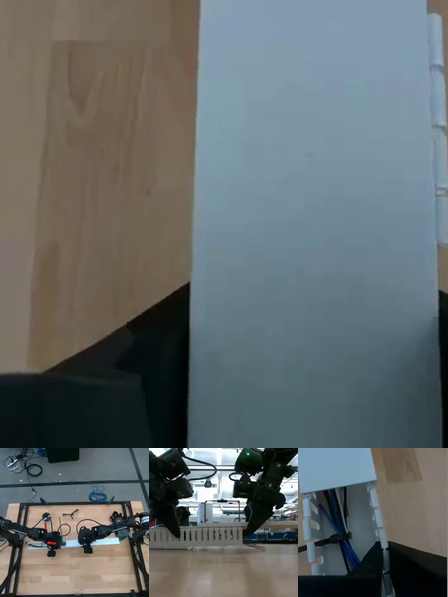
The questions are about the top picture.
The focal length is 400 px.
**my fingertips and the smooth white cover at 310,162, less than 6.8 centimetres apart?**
yes

